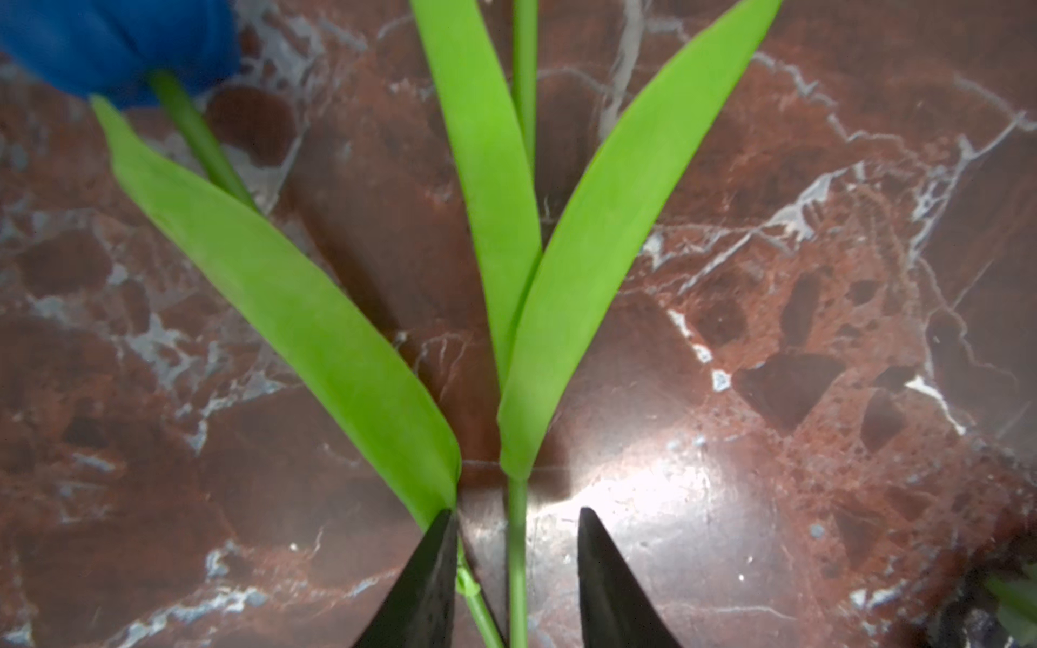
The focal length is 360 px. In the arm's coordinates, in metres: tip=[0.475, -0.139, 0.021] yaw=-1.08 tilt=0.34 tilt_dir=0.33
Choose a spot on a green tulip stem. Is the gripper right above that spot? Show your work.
Green tulip stem: at (516, 484)
Spot straight below the gripper: (511, 510)
Gap right in the image ≈ 0.002 m
Gap up in the image ≈ 0.008 m
Image right, in the arm's axes = (cos(yaw), sin(yaw)) = (cos(-1.08), sin(-1.08)) = (0.471, -0.882)
Image up, in the arm's axes = (-sin(yaw), cos(yaw)) = (0.882, 0.471)
Move = gap right × image right + gap up × image up = 0.002 × (0.471, -0.882) + 0.008 × (0.882, 0.471) = (0.008, 0.002) m
New position = tip + move = (0.475, -0.139) + (0.008, 0.002) = (0.483, -0.137) m
Distance to move = √(0.008² + 0.002²) = 0.008 m
Lined up (within 0.02 m)? 0.008 < 0.02, so yes
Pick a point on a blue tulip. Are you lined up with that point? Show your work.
Blue tulip: at (127, 44)
Spot straight below the gripper: (511, 510)
Gap right in the image ≈ -0.072 m
Gap up in the image ≈ 0.102 m
Image right, in the arm's axes = (cos(yaw), sin(yaw)) = (cos(-1.08), sin(-1.08)) = (0.471, -0.882)
Image up, in the arm's axes = (-sin(yaw), cos(yaw)) = (0.882, 0.471)
Move = gap right × image right + gap up × image up = -0.072 × (0.471, -0.882) + 0.102 × (0.882, 0.471) = (0.056, 0.112) m
New position = tip + move = (0.475, -0.139) + (0.056, 0.112) = (0.531, -0.027) m
Distance to move = √(0.056² + 0.112²) = 0.125 m
Lined up (within 0.02 m)? 0.125 ≥ 0.02, so no
